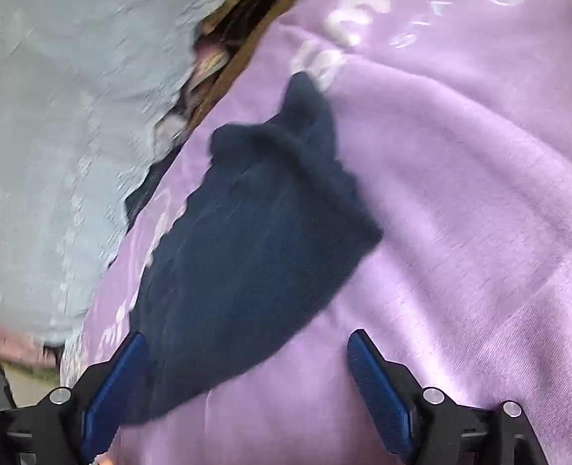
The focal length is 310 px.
Input: Tell me the distance from the camera to pixel x=292, y=271.
Output: 16.1 centimetres
Input: By what amount is pixel x=222, y=343 deeper than pixel x=333, y=338?
Output: 5.6 centimetres
Input: Find the depth of pixel x=302, y=320.
Output: 14.3 centimetres
Input: In this photo, does pixel x=419, y=249 lie less than 19 centimetres from the point the shot was taken from? (Y/N)
Output: Y
Input: what is distance of pixel x=177, y=396 to the camera
Output: 20.2 centimetres
